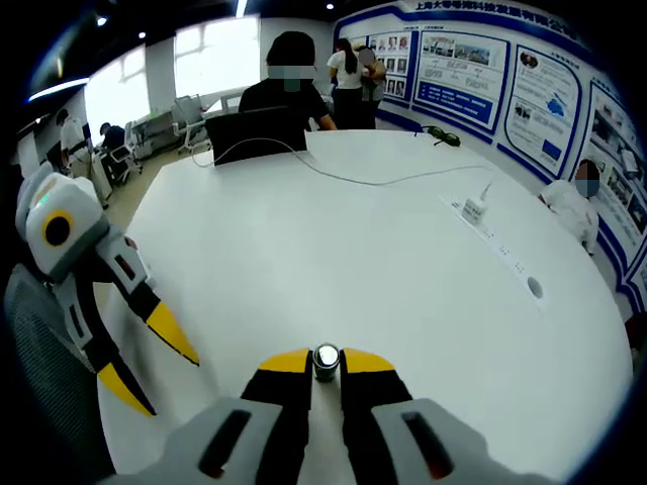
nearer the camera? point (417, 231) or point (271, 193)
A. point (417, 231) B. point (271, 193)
A

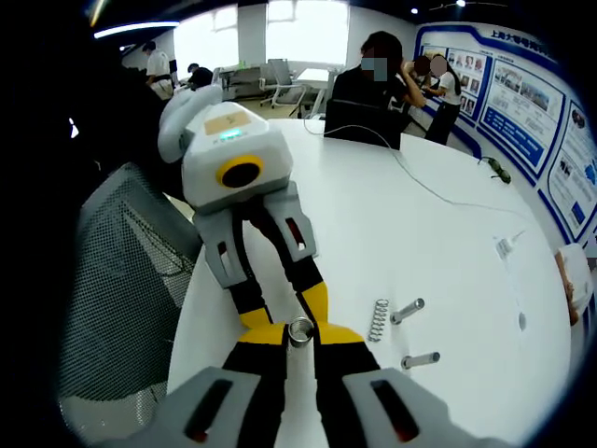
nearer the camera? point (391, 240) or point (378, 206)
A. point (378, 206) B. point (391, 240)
B

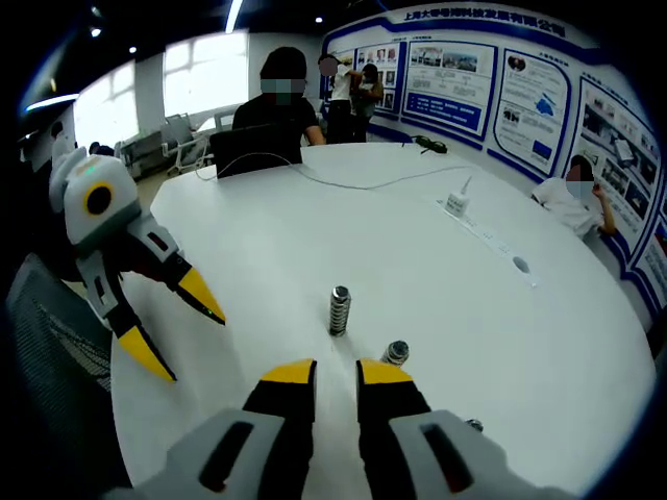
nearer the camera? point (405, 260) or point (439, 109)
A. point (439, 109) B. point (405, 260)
B

